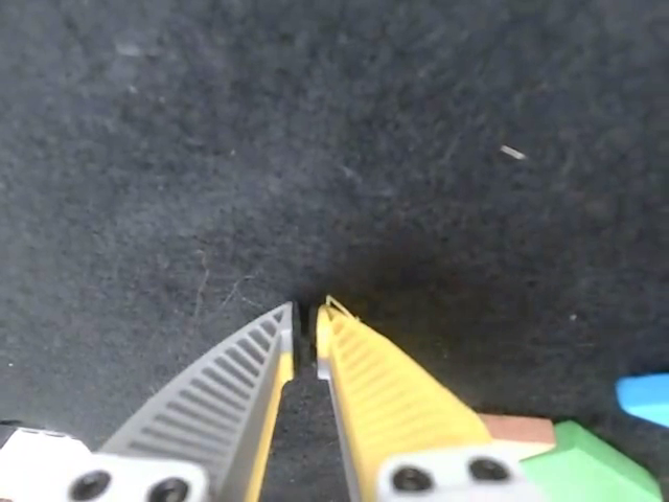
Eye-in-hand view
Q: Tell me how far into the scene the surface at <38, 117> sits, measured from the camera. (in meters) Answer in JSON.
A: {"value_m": 0.084}
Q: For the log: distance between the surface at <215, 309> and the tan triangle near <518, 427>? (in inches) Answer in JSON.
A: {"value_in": 3.1}
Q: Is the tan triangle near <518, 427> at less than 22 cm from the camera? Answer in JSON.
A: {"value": true}
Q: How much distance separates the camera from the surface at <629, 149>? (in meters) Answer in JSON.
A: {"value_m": 0.068}
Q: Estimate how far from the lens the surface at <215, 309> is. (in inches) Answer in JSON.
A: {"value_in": 4.4}
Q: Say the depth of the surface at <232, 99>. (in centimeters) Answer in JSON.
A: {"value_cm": 7.5}
